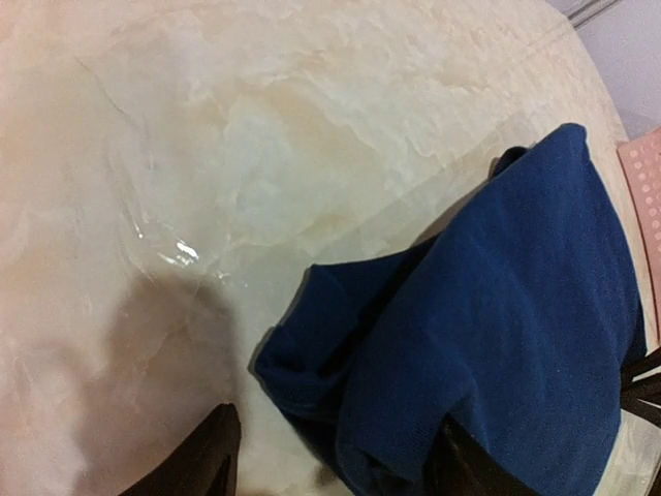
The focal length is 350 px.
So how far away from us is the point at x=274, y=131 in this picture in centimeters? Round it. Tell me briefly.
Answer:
Roughly 12 cm.
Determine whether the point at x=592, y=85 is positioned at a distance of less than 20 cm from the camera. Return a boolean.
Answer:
false
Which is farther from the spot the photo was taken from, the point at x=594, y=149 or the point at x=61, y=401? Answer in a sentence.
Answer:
The point at x=594, y=149 is the farther one.
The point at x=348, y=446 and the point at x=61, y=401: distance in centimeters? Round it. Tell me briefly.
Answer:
Roughly 8 cm in a straight line.
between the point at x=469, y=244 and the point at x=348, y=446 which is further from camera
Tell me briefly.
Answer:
The point at x=469, y=244, by depth.
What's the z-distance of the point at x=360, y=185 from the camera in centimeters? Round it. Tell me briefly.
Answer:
Around 14 cm.
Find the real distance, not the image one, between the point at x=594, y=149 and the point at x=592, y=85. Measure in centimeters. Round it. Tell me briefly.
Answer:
Close to 16 cm.
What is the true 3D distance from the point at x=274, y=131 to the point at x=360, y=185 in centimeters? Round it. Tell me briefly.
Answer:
About 4 cm apart.
